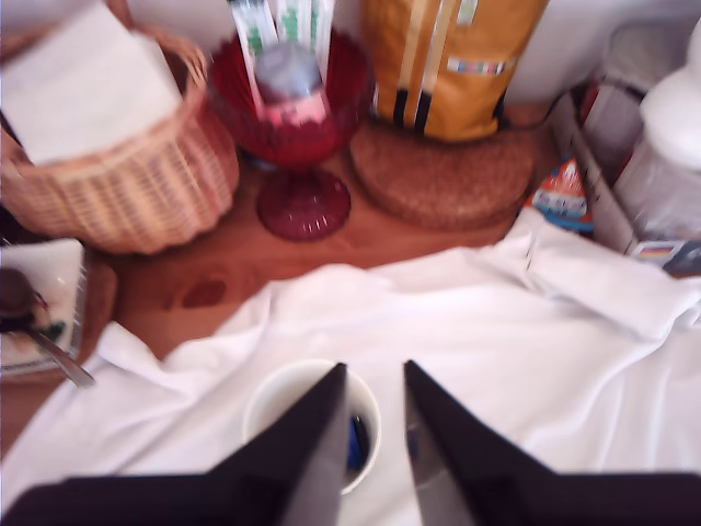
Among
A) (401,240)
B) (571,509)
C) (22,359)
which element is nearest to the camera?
(571,509)

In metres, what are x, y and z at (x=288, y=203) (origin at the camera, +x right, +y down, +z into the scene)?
(-0.079, -0.069, 0.592)

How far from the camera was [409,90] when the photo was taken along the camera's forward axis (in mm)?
576

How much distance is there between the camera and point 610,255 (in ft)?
1.694

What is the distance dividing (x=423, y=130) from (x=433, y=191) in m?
0.083

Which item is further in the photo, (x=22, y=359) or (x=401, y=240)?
(x=401, y=240)

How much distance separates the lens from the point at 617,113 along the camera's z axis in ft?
1.824

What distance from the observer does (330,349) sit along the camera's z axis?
492 mm

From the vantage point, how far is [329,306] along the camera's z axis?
0.516m

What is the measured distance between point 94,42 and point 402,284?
1.212 ft

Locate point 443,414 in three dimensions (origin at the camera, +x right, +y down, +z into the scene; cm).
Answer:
(1.8, 3.1, 9.9)

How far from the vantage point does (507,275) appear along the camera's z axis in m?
0.548

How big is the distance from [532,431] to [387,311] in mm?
175

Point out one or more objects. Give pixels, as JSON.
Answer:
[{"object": "cup", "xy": [287, 397]}, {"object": "blue coffee capsule", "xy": [358, 442]}]

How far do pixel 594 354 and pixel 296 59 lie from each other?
1.273ft

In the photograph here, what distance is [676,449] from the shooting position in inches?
17.03

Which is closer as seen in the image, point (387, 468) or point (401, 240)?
point (387, 468)

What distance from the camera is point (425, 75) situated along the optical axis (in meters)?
0.549
